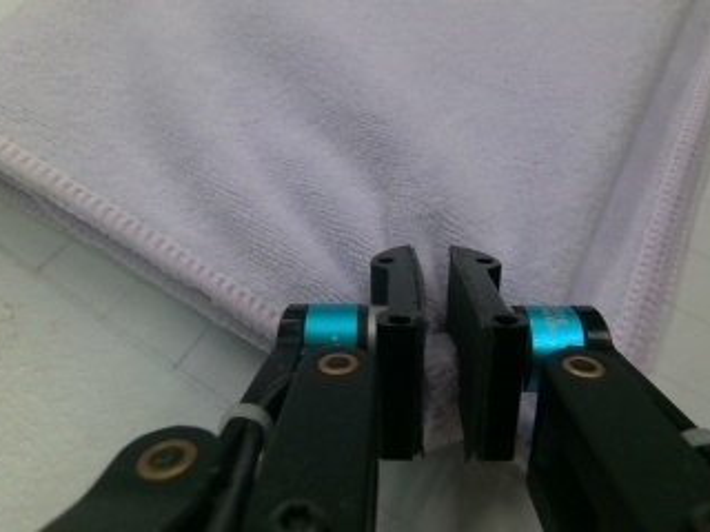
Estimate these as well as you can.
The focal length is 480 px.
What's the depth to the stitched hem at (89, 207)? A rough figure will do. Answer: It's roughly 116 millimetres from the lens.
Estimate, in the real 3D scene, the distance from the stitched hem at (89, 207) to the point at (469, 193). A rough figure will do. Answer: Looks like 91 millimetres.
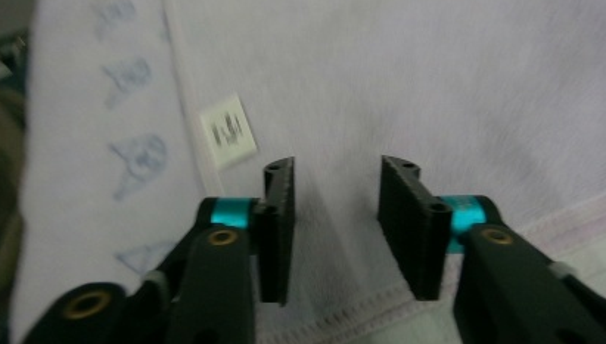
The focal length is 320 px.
What's the depth to the towel hem at (347, 322)? A rough figure will do. Answer: It's roughly 132 millimetres from the lens.
Estimate, in the real 3D scene, the distance from the towel hem at (347, 322) to the point at (332, 235). A rough figure will do. Answer: Looks like 36 millimetres.
